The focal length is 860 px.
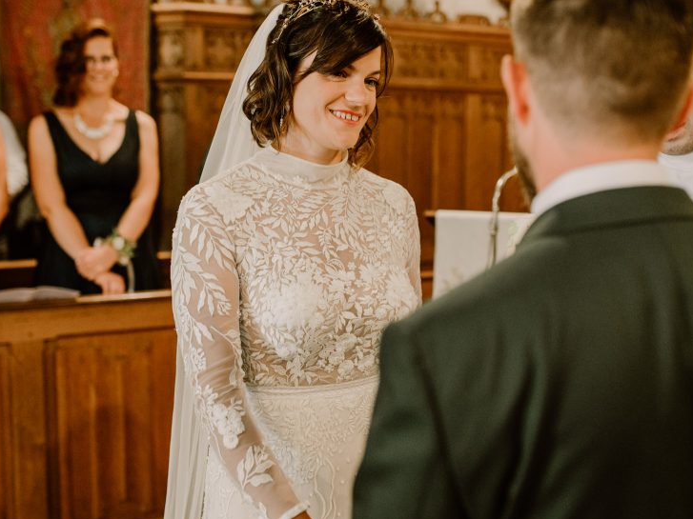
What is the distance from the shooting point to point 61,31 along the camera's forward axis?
6.47 meters

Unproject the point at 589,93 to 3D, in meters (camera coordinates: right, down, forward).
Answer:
(0.25, -0.17, 0.88)

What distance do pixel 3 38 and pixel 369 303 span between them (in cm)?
536

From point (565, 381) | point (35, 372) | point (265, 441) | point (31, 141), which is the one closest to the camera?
point (565, 381)

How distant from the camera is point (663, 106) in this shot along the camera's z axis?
2.94 ft

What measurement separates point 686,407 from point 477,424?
215 millimetres

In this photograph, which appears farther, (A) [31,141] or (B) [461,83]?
(B) [461,83]

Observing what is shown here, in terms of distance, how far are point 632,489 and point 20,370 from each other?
10.2 feet

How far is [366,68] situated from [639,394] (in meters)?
1.38

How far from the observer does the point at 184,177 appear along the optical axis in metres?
6.44

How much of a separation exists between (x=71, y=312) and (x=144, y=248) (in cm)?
136

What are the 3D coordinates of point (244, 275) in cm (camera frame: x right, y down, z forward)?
(-23, 4, 196)

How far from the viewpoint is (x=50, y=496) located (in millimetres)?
3563

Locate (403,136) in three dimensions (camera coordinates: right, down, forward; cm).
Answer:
(46, -99, 689)

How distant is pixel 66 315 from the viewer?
358 cm

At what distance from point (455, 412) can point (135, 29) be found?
6185 mm

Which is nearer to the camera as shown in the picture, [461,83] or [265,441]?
[265,441]

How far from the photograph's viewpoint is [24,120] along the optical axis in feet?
21.6

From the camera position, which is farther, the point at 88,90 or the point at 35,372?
the point at 88,90

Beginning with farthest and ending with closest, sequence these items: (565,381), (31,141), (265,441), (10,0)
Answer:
1. (10,0)
2. (31,141)
3. (265,441)
4. (565,381)

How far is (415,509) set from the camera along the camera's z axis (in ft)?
2.78

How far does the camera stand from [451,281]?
4342 mm

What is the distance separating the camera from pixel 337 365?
2.07 metres
